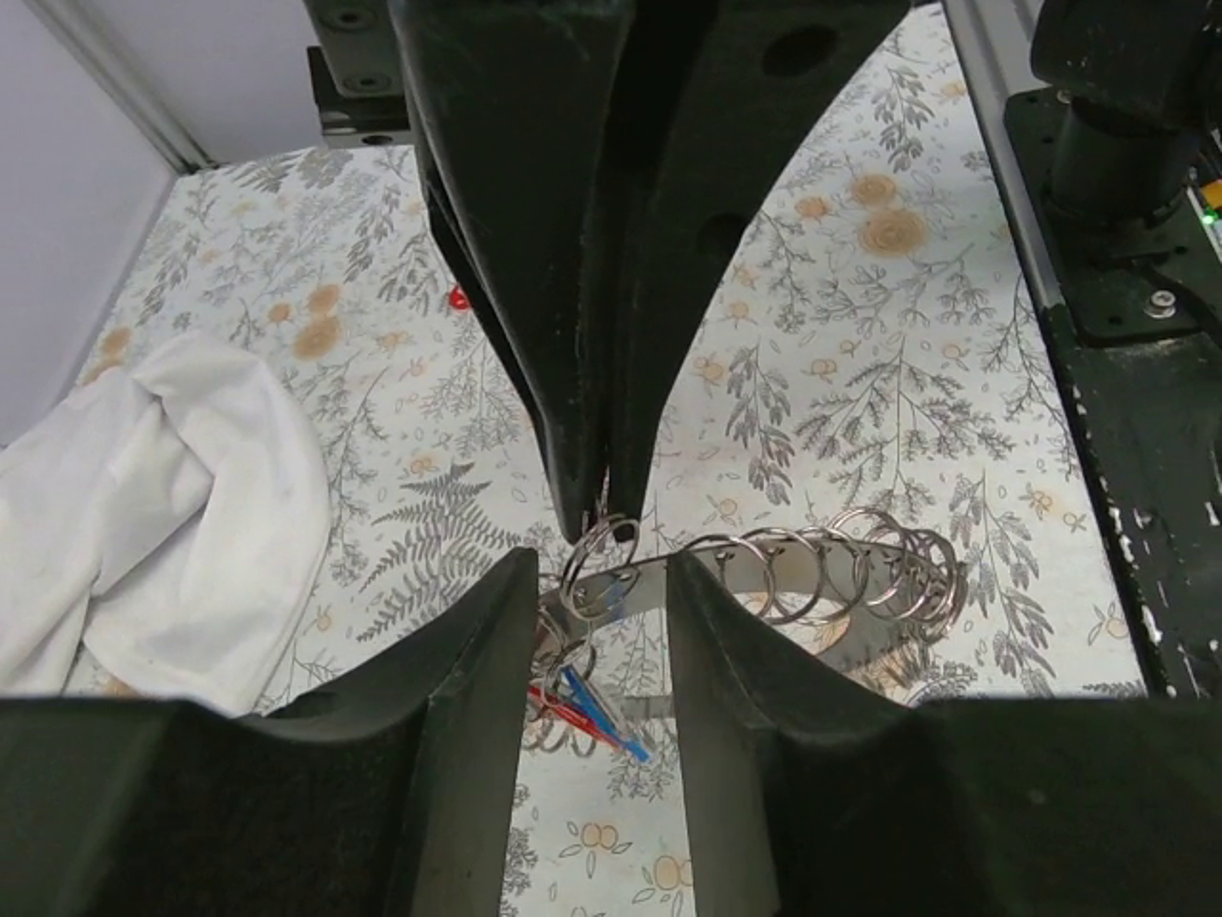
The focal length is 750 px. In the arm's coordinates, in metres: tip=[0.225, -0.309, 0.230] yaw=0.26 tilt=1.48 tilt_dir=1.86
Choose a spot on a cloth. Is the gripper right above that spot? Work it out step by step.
Cloth: pixel (167, 507)
Where the gripper would land: (741, 781)
Error right in the image: about -0.335 m
Error up in the image: about 0.171 m
Image right, in the arm's axes = (cos(yaw), sin(yaw)) = (cos(0.26), sin(0.26)) = (0.966, 0.257)
Image up, in the arm's axes = (-sin(yaw), cos(yaw)) = (-0.257, 0.966)
Move = error right * image right + error up * image up = -0.335 * (0.966, 0.257) + 0.171 * (-0.257, 0.966) = (-0.368, 0.079) m
Goal = tip + move = (0.225, -0.309) + (-0.368, 0.079) = (-0.143, -0.230) m
Distance to move = sqrt((-0.368)^2 + 0.079^2) = 0.376 m
Lined up (within 0.02 m)? 0.376 >= 0.02, so no
